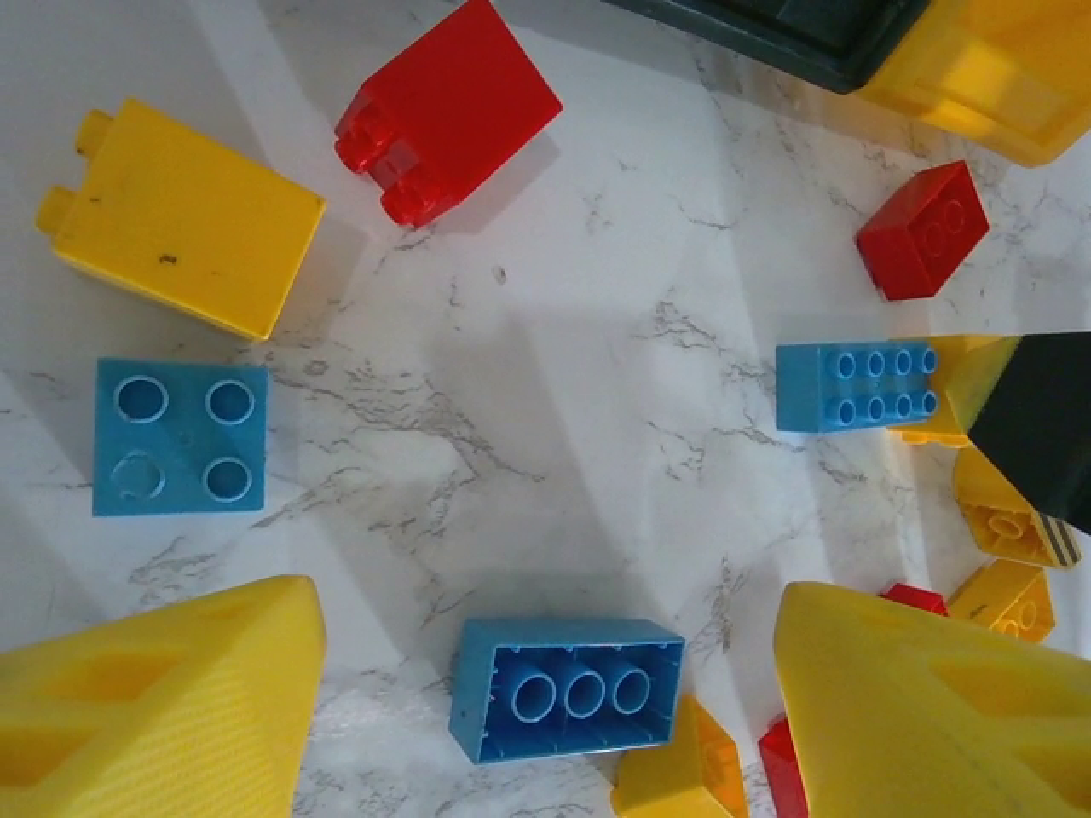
After turning the picture upside down, would the yellow brick located at (176, 220) end up nearer the bottom edge than the blue brick located at (548, 689)?

yes

Numbering them 1 and 2 from the right in this photo, which gets number 1, the yellow brick located at (176, 220) or the blue brick located at (548, 689)?

the blue brick

If the yellow brick located at (176, 220) tows the blue brick located at (548, 689) behind it, which way is the pair heading in the image, left or right?

left

